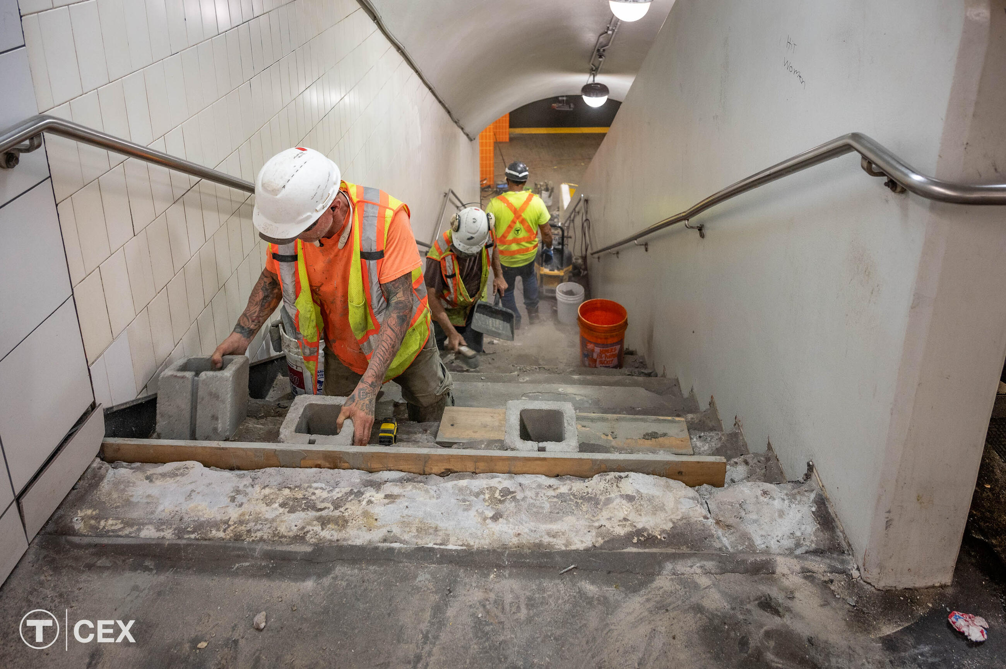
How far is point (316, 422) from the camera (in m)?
2.60
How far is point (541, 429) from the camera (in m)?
2.59
